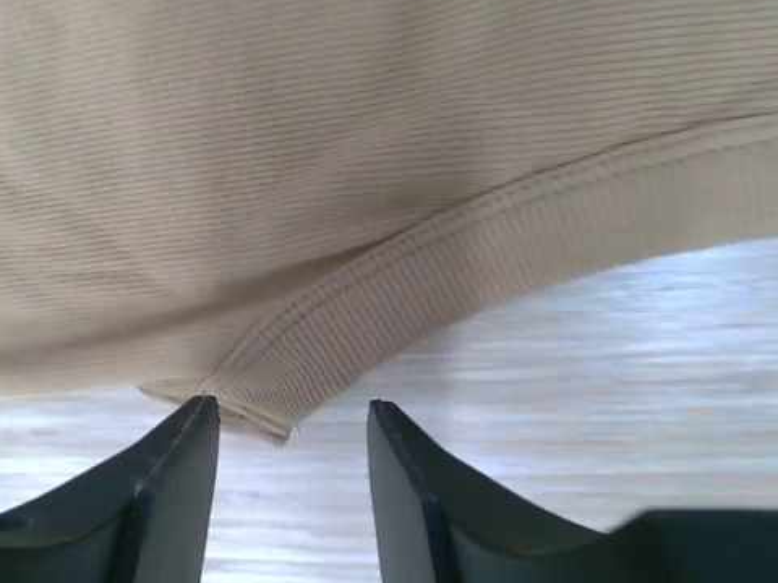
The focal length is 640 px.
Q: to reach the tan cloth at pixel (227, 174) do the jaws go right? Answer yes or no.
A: No.
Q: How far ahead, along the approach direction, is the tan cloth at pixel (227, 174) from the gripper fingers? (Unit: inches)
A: 1.6 in from the fingertips.
